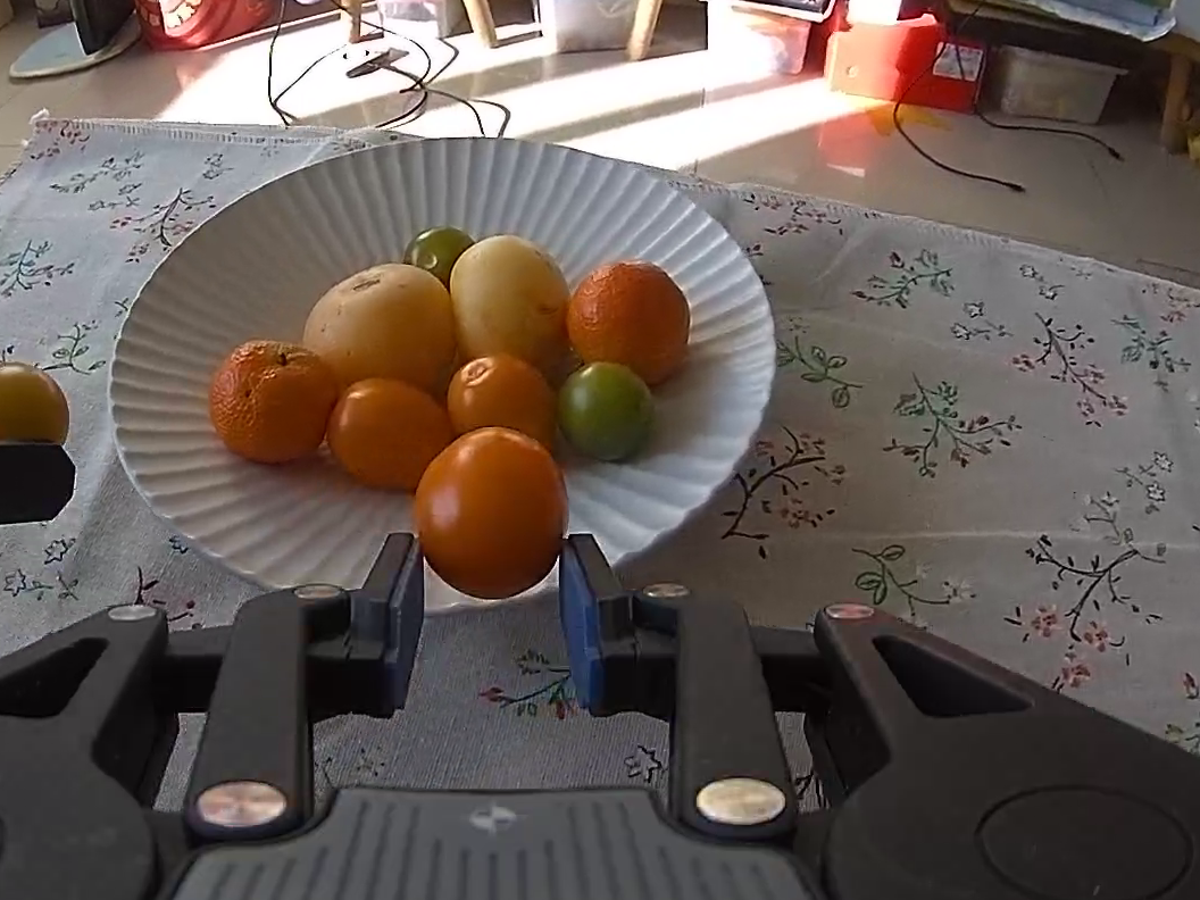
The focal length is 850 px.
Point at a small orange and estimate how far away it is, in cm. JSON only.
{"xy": [385, 432], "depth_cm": 23.6}
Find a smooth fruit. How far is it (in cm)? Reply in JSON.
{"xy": [493, 493], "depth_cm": 14.1}
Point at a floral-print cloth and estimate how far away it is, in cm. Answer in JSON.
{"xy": [1136, 489], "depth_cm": 23.7}
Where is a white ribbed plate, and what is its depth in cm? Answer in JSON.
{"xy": [266, 258], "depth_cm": 30.8}
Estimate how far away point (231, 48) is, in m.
1.312
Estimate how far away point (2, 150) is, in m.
1.174
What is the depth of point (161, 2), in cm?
127.7
